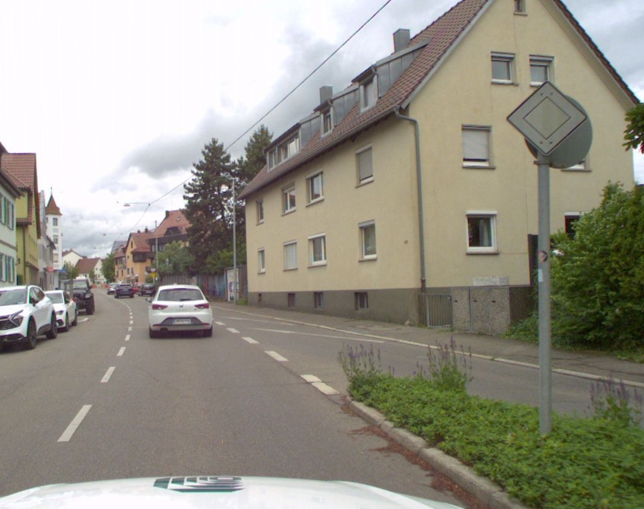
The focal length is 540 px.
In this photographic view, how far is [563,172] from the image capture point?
2119 centimetres

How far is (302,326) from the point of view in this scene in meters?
19.6

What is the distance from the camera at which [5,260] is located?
25.0 metres

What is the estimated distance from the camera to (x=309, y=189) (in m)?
25.8

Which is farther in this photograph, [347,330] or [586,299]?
[347,330]

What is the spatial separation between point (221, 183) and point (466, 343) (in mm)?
28104

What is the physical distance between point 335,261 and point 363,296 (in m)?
2.40

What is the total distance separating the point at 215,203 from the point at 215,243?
2955mm

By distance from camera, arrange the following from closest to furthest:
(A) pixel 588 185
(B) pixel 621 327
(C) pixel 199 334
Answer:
(B) pixel 621 327
(C) pixel 199 334
(A) pixel 588 185

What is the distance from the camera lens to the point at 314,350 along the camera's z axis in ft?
38.8

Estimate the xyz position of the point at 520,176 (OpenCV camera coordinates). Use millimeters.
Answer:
(6299, -2565, 20404)

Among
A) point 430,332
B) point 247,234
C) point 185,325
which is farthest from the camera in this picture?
point 247,234

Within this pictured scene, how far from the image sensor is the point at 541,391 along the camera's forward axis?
8142mm

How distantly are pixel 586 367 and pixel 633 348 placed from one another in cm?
177

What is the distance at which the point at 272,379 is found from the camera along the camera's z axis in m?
8.13

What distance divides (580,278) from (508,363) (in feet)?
8.08

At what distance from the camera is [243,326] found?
18.3 m

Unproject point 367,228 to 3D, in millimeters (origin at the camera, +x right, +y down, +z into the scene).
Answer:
(1488, -961, 21896)

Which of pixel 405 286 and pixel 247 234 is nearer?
pixel 405 286

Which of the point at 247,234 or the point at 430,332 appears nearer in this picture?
the point at 430,332

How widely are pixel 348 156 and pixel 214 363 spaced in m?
14.2

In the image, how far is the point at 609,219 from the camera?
42.2ft

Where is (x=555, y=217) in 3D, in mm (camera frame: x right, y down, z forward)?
(7519, -1213, 20940)
